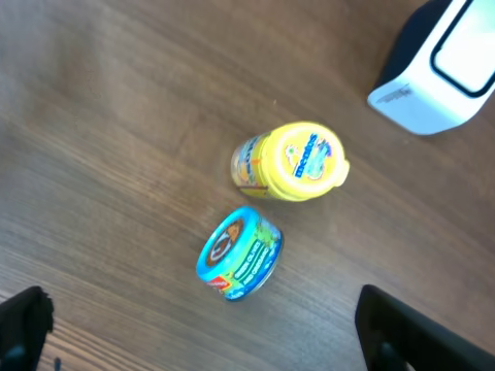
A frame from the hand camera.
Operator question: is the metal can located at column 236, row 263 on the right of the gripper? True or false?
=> true
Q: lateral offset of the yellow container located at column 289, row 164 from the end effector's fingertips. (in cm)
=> 6 cm right
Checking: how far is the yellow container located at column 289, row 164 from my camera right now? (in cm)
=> about 23 cm
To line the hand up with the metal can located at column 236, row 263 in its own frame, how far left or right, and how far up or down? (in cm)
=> 2 cm right and 9 cm down
